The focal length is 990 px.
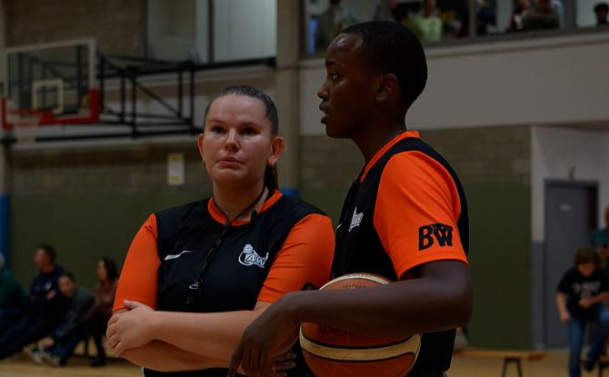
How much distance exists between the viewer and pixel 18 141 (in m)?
17.8

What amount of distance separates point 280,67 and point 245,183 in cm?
1286

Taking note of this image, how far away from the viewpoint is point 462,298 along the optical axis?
1887mm

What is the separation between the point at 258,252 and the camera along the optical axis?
2.86 m

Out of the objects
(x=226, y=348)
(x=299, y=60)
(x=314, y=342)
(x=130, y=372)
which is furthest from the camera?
(x=299, y=60)

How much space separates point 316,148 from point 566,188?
151 inches

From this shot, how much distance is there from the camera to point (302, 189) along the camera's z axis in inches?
618

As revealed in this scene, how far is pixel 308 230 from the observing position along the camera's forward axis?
287cm

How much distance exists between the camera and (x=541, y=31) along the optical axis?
44.4 feet

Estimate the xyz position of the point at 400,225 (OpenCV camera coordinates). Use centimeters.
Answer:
(20, 8, 204)

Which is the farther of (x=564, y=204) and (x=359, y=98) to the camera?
(x=564, y=204)

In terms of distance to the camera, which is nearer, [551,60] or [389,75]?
[389,75]

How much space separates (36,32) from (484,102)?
30.0ft

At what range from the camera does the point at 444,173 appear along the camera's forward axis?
2090 mm

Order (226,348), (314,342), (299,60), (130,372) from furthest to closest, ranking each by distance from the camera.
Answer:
(299,60), (130,372), (226,348), (314,342)

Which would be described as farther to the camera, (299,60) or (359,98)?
(299,60)

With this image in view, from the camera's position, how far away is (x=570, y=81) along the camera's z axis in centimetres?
1324

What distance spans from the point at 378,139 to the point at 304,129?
13.4 m

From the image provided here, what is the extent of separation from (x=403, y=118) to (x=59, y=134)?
16.8 metres

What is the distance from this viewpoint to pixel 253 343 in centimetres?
196

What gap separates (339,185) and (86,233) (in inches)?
204

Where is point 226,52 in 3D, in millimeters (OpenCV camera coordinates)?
(-1317, -2310, 16797)

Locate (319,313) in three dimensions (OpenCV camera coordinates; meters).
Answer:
(0.03, 0.24, 1.93)
